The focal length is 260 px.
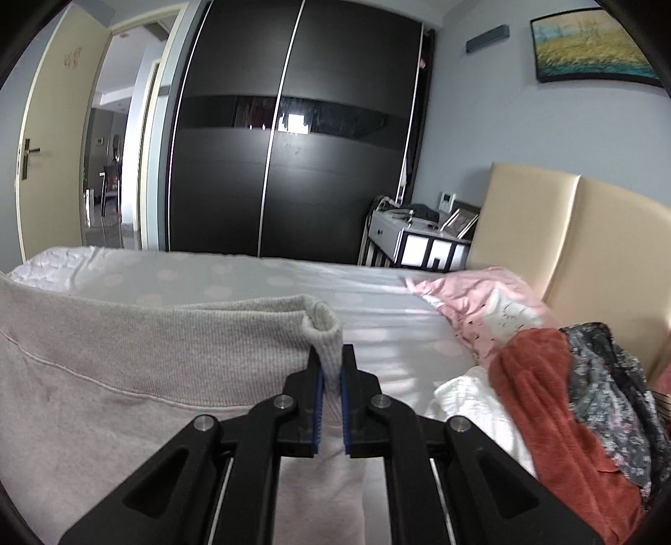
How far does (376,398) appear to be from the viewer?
7.8 centimetres

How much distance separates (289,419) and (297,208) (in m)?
1.70

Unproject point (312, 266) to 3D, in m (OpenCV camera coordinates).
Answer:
(-0.067, -0.056, 0.848)

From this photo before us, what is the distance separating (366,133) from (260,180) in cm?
77.0

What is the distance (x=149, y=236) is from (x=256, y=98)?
121.4 cm

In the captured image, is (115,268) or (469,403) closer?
(469,403)

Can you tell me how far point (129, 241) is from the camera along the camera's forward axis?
2152 mm

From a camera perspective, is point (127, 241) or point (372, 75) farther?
point (127, 241)

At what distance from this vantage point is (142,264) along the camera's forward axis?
25.75 inches

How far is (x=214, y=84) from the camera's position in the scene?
121.2 cm

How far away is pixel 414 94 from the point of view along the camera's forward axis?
1411 mm

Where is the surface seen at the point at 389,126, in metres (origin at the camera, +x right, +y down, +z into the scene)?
(0.391, -1.074, 1.500)

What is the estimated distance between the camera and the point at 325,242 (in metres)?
1.78

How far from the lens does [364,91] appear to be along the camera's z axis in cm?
137.2

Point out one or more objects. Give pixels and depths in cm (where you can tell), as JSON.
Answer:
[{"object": "grey floral garment", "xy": [608, 398]}, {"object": "rust-orange garment", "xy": [545, 398]}, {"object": "pink pillow", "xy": [474, 310], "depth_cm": 60.4}, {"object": "ribbed sweater", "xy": [126, 361], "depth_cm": 13.4}, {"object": "headboard", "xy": [566, 242]}, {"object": "white cloth", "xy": [470, 398], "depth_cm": 28.2}]

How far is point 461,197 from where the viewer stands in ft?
4.07

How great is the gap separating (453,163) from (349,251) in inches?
36.84
